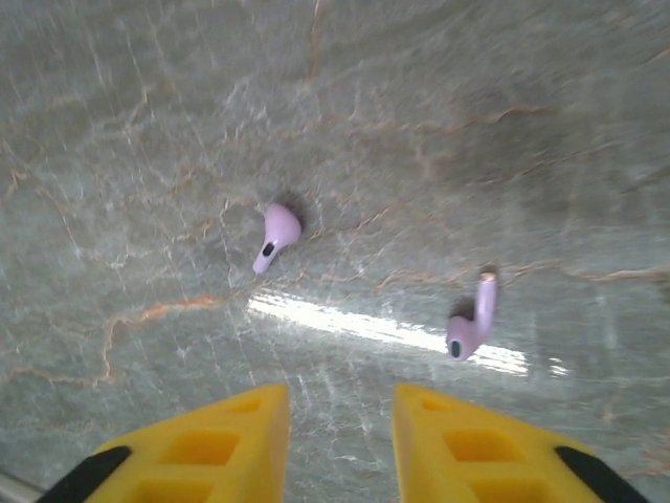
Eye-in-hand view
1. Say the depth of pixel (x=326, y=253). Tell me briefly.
The depth at pixel (x=326, y=253) is 165 millimetres.
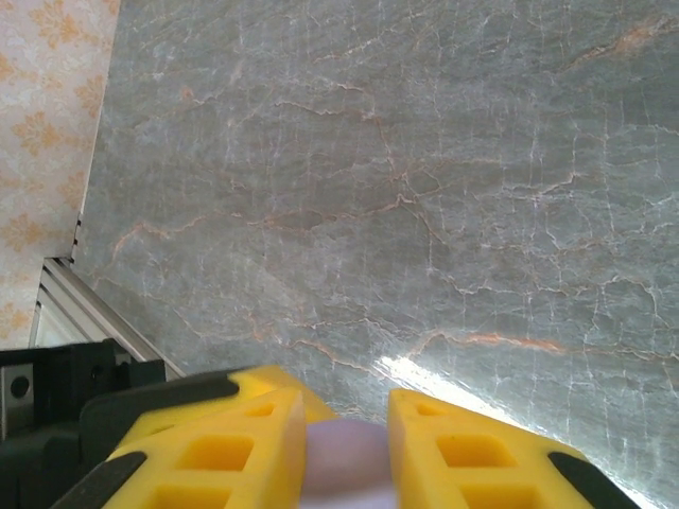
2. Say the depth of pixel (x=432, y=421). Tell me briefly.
The depth at pixel (x=432, y=421) is 73 millimetres.
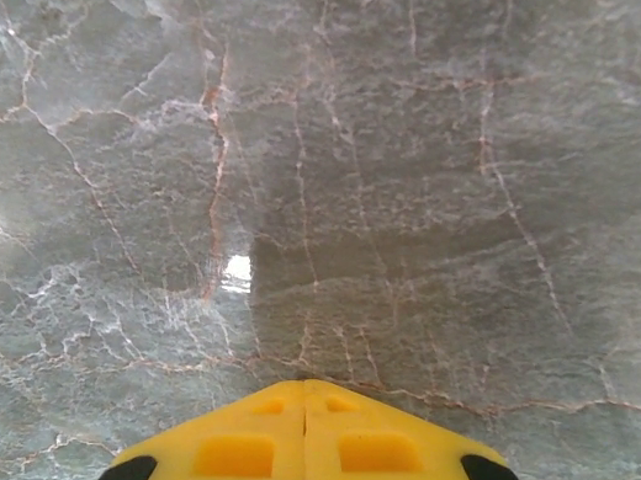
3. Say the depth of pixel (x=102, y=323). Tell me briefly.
The depth at pixel (x=102, y=323) is 94 millimetres.
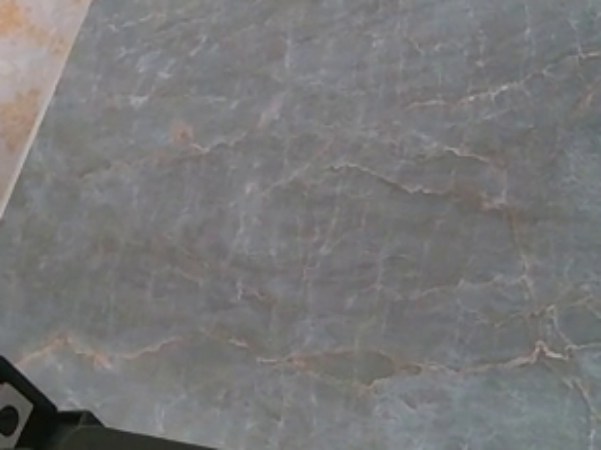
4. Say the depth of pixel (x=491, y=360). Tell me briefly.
The depth at pixel (x=491, y=360) is 328 millimetres.
